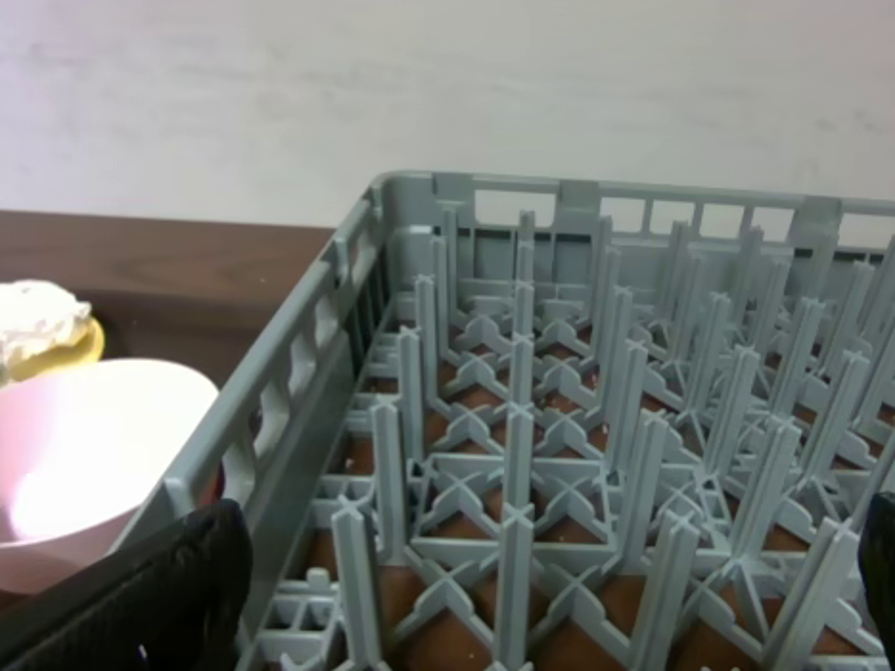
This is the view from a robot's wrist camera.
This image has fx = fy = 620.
> Estimate the left/right move needed to align the gripper with the bowl @ x=56, y=453. In inches, please.
Left 9.5 inches
> What's the depth of the bowl @ x=56, y=453 in this frame, in inches?
About 11.9 inches
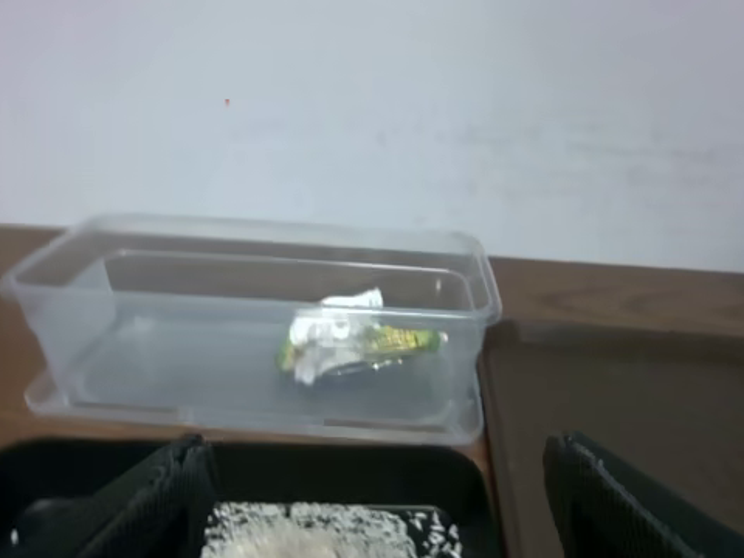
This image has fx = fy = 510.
> Estimate the left/right move needed to align the gripper with the black tray @ x=281, y=473. In inches, please.
Left 2.2 inches
> What's the depth of the large dark brown serving tray @ x=741, y=428 in this frame, in inches?
About 14.5 inches
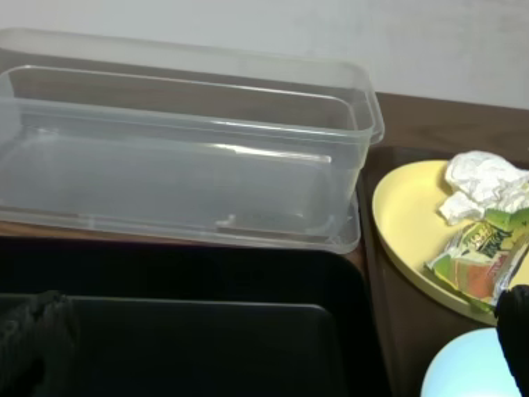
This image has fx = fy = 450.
> Estimate the left/right move needed to align the gripper with the snack wrapper. In inches, please.
Right 5.6 inches
> What's the depth of the light blue bowl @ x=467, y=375 in this frame, in inches?
About 9.5 inches
